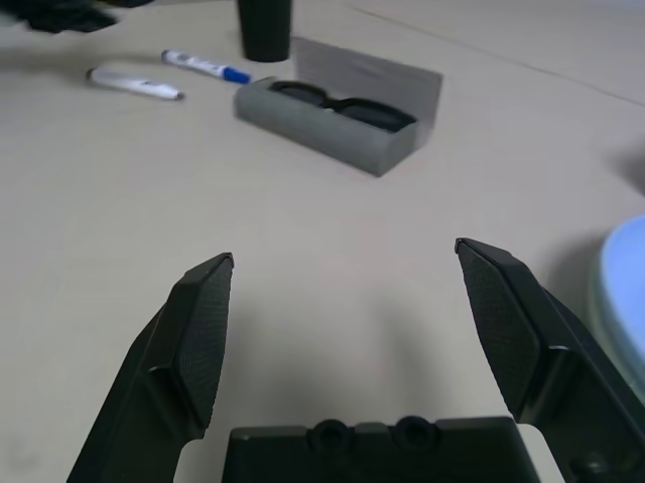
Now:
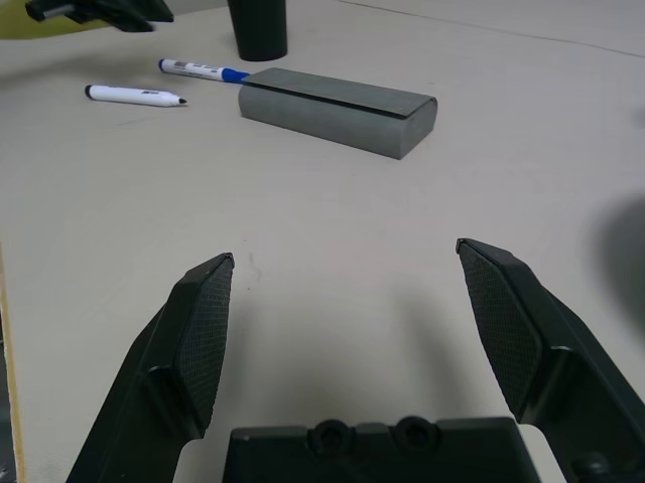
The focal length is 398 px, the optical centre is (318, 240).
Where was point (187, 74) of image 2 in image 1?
[189, 68]
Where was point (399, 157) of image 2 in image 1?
[379, 174]
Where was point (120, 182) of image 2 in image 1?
[113, 171]
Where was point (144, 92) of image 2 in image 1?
[145, 82]
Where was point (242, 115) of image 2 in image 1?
[237, 116]
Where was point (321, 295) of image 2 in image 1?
[291, 298]
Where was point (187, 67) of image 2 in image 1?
[190, 62]
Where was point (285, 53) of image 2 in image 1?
[287, 57]
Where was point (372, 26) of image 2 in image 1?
[374, 38]
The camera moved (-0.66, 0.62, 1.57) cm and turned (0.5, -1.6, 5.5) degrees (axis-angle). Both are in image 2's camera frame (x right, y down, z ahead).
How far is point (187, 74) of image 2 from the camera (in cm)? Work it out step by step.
Same point in image 1: (189, 68)
Lens distortion: small
Without the rotation = (189, 68) rotated by (-0.5, 1.6, -5.5) degrees = (186, 86)
Disparity in y = 86 - 74 = 12 px
Pixels from centre = 86 - 240 = -154 px
Depth = (focal length × move down - pixels from centre × move ahead) / disparity = (398 × 0.62 - (-154) × 1.57) / 12 = (246.76 - (-241.78)) / 12 = 488.54 / 12 = 40.7 cm
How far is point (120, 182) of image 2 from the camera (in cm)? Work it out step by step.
Same point in image 1: (113, 171)
Lens distortion: small
Without the rotation = (113, 171) rotated by (-0.5, 1.6, -5.5) degrees = (122, 195)
Disparity in y = 195 - 182 = 13 px
Pixels from centre = 195 - 240 = -45 px
Depth = (focal length × move down - pixels from centre × move ahead) / disparity = (398 × 0.62 - (-45) × 1.57) / 13 = (246.76 - (-70.65)) / 13 = 317.41 / 13 = 24.4 cm
